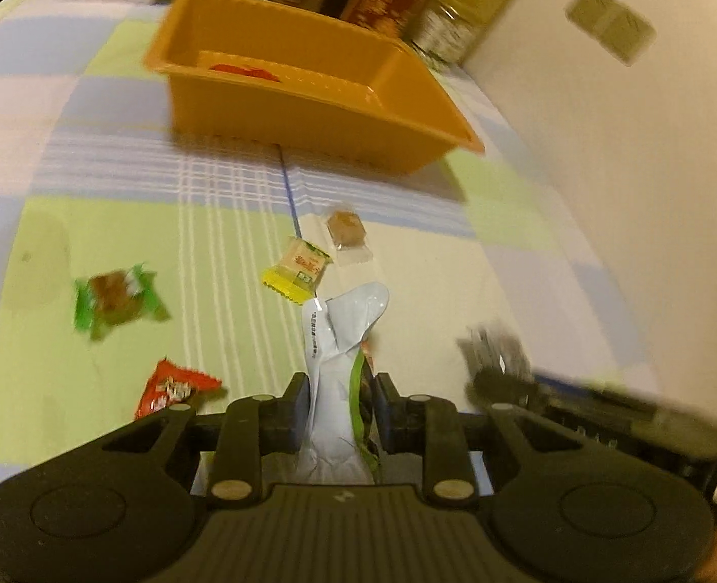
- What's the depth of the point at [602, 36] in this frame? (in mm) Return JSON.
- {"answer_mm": 419}
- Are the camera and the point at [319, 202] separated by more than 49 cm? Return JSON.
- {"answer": false}
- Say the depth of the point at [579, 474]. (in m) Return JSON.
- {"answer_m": 0.058}
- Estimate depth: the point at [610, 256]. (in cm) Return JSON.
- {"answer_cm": 47.5}
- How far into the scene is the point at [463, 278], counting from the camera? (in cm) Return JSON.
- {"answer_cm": 29.2}
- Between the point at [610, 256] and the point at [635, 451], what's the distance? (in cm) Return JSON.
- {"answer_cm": 47.4}
